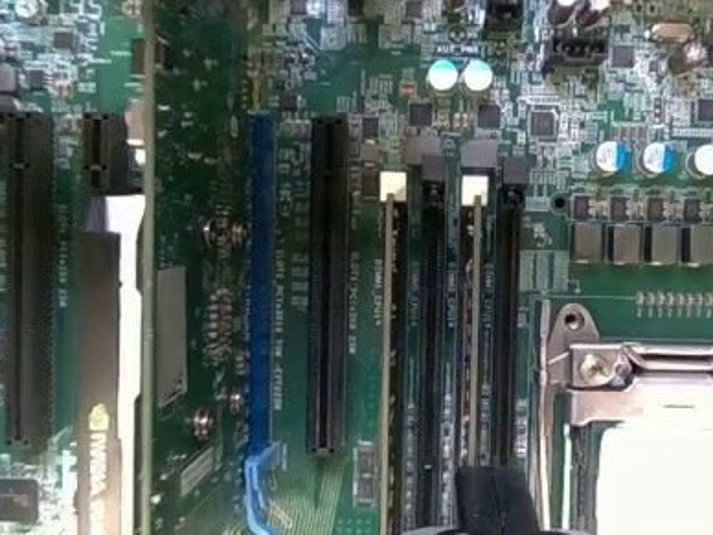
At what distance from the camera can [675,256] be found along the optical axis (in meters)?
0.187

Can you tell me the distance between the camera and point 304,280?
20.2cm

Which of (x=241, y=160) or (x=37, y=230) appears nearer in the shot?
(x=241, y=160)

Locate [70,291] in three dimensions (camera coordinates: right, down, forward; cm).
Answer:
(-7.8, 0.7, 20.8)

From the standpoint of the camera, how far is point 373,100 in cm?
19.9

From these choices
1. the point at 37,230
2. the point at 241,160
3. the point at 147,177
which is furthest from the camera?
the point at 37,230

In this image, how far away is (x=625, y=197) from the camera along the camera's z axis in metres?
0.192

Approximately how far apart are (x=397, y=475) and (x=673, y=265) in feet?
0.313

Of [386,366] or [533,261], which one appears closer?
[386,366]

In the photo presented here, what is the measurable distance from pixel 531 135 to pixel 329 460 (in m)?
0.106

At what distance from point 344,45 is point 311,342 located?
0.269 feet

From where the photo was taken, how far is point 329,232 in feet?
0.650

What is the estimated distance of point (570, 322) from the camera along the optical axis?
0.635 ft

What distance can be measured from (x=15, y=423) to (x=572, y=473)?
5.91 inches

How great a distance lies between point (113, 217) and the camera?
0.139 metres

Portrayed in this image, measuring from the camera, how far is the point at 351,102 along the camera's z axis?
200mm

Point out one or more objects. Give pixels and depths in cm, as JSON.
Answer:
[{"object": "CPU socket", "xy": [677, 434], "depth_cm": 18.7}]

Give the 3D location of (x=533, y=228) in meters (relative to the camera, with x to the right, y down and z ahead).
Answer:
(0.049, -0.011, 0.195)
